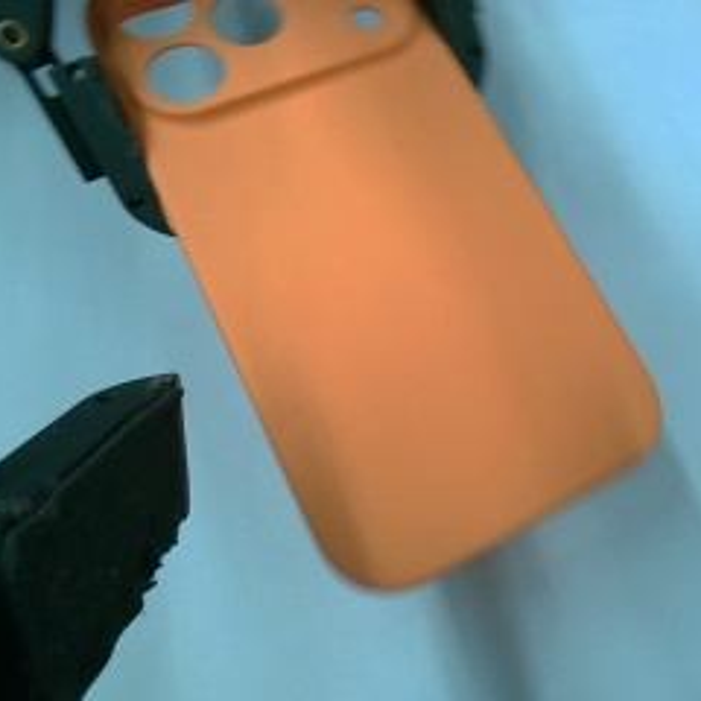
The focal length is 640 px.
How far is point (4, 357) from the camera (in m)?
0.20
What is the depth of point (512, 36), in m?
0.25
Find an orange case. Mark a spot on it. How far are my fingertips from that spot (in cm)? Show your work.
Where the fingertips would meet: pixel (464, 387), depth ~ 11.2 cm
Orange case: pixel (448, 378), depth ~ 12.7 cm
Ahead = object depth - fingertip depth = 12.7 - 11.2 = 1.5 cm
Right of the fingertips ~ -0.2 cm
Down from the fingertips ~ -0.1 cm
Straight-line distance = sqrt(ahead**2 + right**2 + down**2) = sqrt(1.5**2 + (-0.2)**2 + (-0.1)**2) = 1.5 cm
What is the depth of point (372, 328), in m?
0.13
